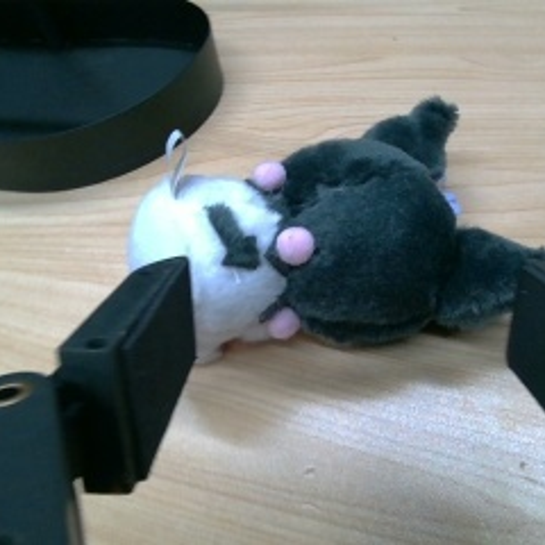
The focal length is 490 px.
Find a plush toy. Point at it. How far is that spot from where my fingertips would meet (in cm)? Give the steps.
Where the fingertips would meet: at (348, 310), depth ≈ 11.2 cm
Plush toy: at (330, 248), depth ≈ 13.5 cm
Ahead = object depth - fingertip depth = 13.5 - 11.2 = 2.3 cm
Right of the fingertips ≈ -0.3 cm
Down from the fingertips ≈ -1.5 cm
Straight-line distance = √(ahead² + right² + down²) = √(2.3² + (-0.3)² + (-1.5)²) = 2.8 cm
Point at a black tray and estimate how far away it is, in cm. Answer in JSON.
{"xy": [26, 96], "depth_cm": 30.6}
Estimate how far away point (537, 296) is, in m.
0.092
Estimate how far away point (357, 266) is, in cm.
13.5
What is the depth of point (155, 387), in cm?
8.1
